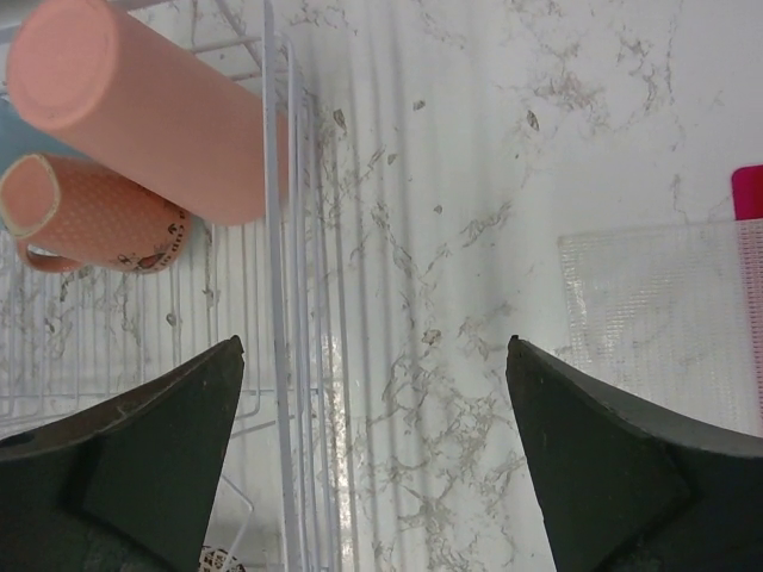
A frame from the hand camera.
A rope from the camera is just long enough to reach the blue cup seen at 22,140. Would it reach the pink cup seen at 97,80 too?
yes
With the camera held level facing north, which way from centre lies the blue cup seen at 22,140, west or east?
west
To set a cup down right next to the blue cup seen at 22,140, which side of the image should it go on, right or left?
left
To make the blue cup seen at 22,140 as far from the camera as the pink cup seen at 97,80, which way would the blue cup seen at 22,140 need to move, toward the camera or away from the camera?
toward the camera
